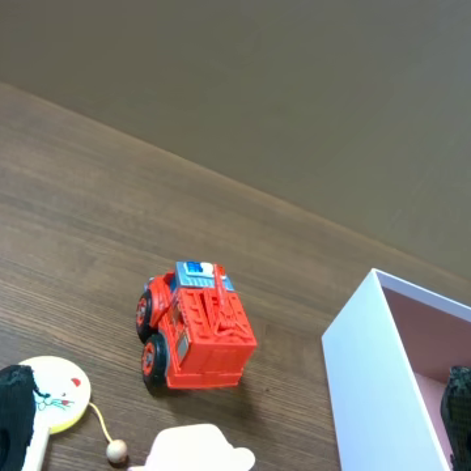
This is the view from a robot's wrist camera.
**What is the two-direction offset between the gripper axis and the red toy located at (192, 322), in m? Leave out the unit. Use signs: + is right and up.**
-0.030, -0.089

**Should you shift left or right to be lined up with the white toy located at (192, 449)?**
left

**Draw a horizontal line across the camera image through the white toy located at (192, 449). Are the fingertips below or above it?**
Above

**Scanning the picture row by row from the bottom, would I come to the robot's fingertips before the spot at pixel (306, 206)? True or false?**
True

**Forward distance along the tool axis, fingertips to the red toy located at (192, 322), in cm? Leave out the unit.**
14.0

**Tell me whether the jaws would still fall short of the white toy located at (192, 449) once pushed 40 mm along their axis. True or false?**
True

